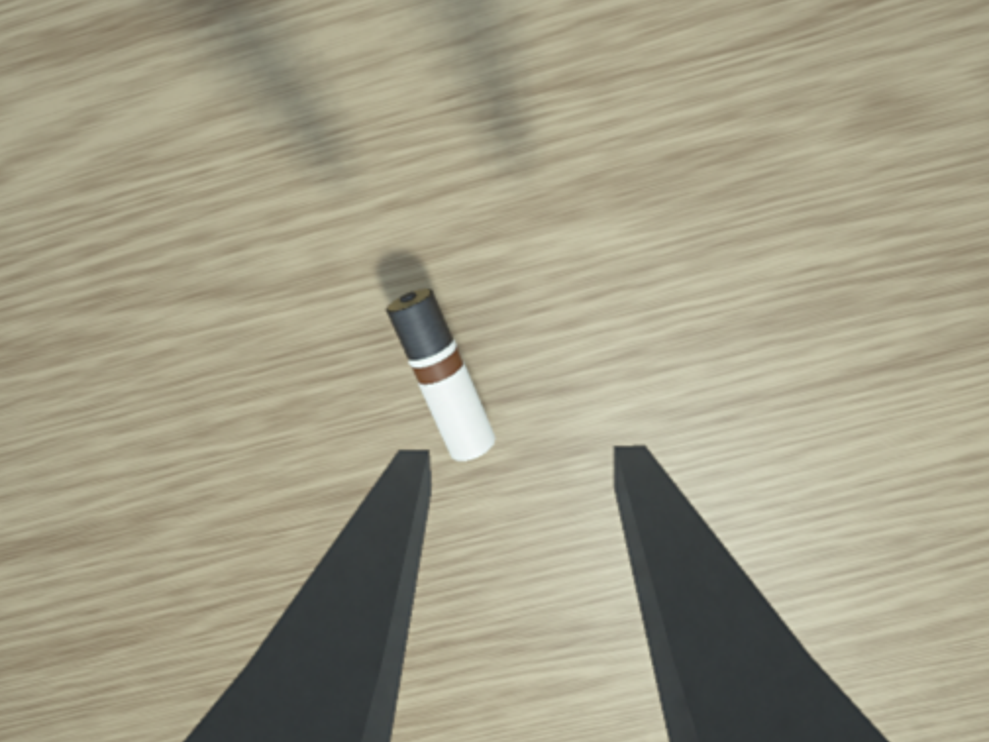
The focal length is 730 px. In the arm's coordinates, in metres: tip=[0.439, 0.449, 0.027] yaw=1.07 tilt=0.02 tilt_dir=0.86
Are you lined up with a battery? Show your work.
Battery: pixel (440, 373)
Spot straight below the gripper: (515, 348)
Offset right in the image ≈ -0.021 m
Offset up in the image ≈ -0.001 m
Image right, in the arm's axes = (cos(yaw), sin(yaw)) = (cos(1.07), sin(1.07)) = (0.480, 0.877)
Image up, in the arm's axes = (-sin(yaw), cos(yaw)) = (-0.877, 0.480)
Move = offset right · image right + offset up · image up = -0.021 · (0.480, 0.877) + (-0.001) · (-0.877, 0.480) = (-0.009, -0.019) m
Target = tip + move = (0.439, 0.449) + (-0.009, -0.019) = (0.430, 0.430) m
Length of the move = √((-0.009)² + (-0.019)²) = 0.021 m
Lined up (within 0.02 m)? 0.021 ≥ 0.02, so no
